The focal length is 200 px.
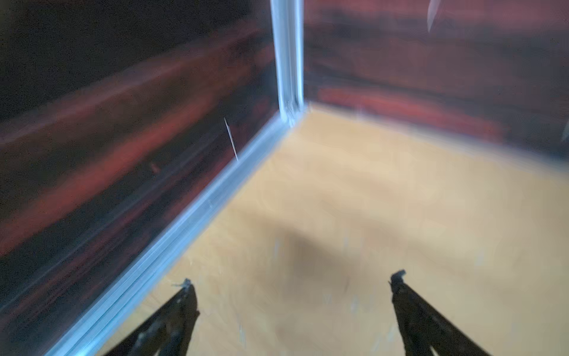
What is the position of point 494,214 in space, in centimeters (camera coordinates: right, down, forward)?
(26.8, 4.2, 26.3)

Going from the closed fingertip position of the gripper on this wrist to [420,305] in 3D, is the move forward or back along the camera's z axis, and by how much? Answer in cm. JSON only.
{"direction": "back", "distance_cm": 1.8}

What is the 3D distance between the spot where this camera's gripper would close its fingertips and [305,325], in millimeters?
132

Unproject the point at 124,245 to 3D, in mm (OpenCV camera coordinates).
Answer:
(-225, 82, 267)

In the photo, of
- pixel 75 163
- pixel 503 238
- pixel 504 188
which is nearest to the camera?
pixel 75 163

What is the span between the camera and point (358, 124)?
1.323ft

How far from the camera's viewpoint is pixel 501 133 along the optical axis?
319 mm

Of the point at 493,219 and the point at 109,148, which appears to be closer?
the point at 109,148

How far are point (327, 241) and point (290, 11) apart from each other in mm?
362

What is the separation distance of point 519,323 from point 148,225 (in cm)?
43.9

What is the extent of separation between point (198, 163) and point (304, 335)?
0.922 ft

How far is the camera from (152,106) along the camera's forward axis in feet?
0.813

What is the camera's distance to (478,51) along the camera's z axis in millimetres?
266

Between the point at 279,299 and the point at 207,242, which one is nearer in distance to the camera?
the point at 279,299

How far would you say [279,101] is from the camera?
43.5cm

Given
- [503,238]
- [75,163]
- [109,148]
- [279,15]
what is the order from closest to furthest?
1. [75,163]
2. [109,148]
3. [503,238]
4. [279,15]

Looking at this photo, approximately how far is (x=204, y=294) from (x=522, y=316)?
1.056 feet

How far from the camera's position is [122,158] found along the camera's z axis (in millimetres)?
236

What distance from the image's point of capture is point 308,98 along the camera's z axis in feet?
1.482

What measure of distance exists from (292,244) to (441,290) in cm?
16.5

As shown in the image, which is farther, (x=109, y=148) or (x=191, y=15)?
(x=191, y=15)

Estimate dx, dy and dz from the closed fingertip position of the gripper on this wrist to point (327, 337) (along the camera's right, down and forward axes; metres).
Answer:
(0.034, 0.090, 0.095)

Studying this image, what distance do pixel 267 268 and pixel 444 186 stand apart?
276 millimetres

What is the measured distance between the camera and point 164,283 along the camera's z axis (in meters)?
0.229

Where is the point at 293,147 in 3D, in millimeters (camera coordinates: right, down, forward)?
(4, -57, 368)

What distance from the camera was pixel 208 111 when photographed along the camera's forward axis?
326 millimetres

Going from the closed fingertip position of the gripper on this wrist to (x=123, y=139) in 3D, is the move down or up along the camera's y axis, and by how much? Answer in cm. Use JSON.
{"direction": "up", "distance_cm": 9.5}
